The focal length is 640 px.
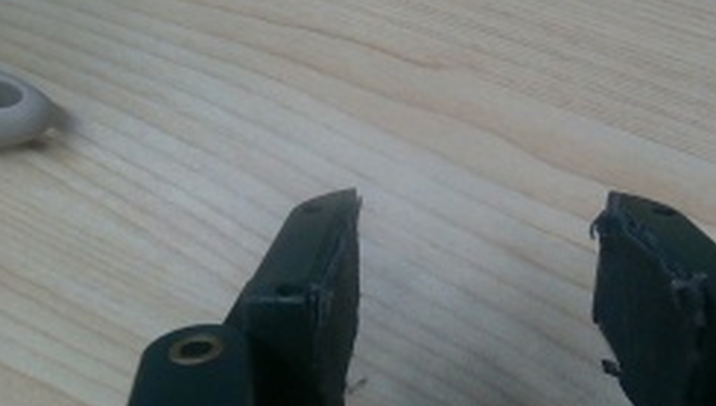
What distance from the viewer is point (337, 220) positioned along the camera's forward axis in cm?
9.3

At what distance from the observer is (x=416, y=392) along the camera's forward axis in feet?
0.402

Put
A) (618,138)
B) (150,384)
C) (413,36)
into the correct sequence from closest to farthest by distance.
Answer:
(150,384) < (618,138) < (413,36)

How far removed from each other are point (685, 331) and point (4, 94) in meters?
0.157

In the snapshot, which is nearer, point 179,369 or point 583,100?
point 179,369

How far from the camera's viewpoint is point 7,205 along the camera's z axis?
15.8 centimetres

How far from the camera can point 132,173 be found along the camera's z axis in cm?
16.1

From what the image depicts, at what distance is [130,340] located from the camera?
134mm

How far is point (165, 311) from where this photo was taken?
0.451ft

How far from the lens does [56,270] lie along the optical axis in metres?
0.146

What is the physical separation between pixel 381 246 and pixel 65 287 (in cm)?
6.9

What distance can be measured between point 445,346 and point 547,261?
0.101 ft

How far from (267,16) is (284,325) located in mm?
141

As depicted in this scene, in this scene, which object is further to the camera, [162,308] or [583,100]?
[583,100]

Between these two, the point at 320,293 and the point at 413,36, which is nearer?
the point at 320,293

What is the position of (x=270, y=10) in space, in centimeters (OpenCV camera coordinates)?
(-2.6, -5.8, 19.6)

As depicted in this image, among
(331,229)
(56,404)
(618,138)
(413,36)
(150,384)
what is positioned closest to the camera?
(150,384)

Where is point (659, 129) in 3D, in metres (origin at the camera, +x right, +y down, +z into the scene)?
(0.078, -0.019, 0.157)

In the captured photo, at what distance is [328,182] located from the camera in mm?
155

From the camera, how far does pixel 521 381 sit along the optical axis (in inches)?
4.80

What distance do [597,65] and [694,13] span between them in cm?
4.1

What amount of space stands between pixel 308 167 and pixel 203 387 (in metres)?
0.097

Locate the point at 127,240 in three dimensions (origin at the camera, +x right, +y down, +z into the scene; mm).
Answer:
(-52, 9, 149)
